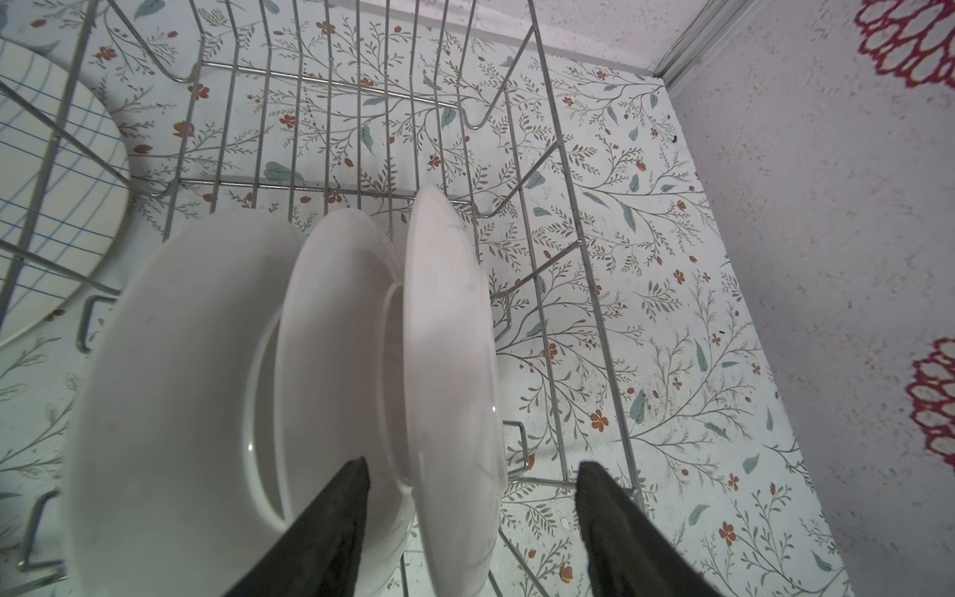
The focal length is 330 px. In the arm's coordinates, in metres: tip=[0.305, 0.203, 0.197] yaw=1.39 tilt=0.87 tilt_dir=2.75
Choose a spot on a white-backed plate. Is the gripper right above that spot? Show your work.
White-backed plate: pixel (455, 436)
Where the gripper would land: (462, 476)
Gap right in the picture ≈ -0.003 m
Gap up in the picture ≈ 0.011 m
Picture right, in the arm's axes = (cos(yaw), sin(yaw)) = (cos(1.39), sin(1.39)) = (0.180, 0.984)
Picture up, in the arm's axes = (-sin(yaw), cos(yaw)) = (-0.984, 0.180)
Move = gap right * picture right + gap up * picture up = -0.003 * (0.180, 0.984) + 0.011 * (-0.984, 0.180) = (-0.011, -0.001) m
Target = tip + move = (0.305, 0.203) + (-0.011, -0.001) = (0.294, 0.202) m
Length of the move = sqrt((-0.011)^2 + (-0.001)^2) = 0.011 m
Lined up (within 0.02 m)? 0.011 < 0.02, so yes
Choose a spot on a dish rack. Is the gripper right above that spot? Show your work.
Dish rack: pixel (389, 94)
Where the gripper would land: (462, 476)
Gap right in the picture ≈ -0.048 m
Gap up in the picture ≈ 0.328 m
Picture right, in the arm's axes = (cos(yaw), sin(yaw)) = (cos(1.39), sin(1.39)) = (0.180, 0.984)
Picture up, in the arm's axes = (-sin(yaw), cos(yaw)) = (-0.984, 0.180)
Move = gap right * picture right + gap up * picture up = -0.048 * (0.180, 0.984) + 0.328 * (-0.984, 0.180) = (-0.331, 0.012) m
Target = tip + move = (0.305, 0.203) + (-0.331, 0.012) = (-0.026, 0.215) m
Length of the move = sqrt((-0.331)^2 + 0.012^2) = 0.331 m
Lined up (within 0.02 m)? 0.331 >= 0.02, so no
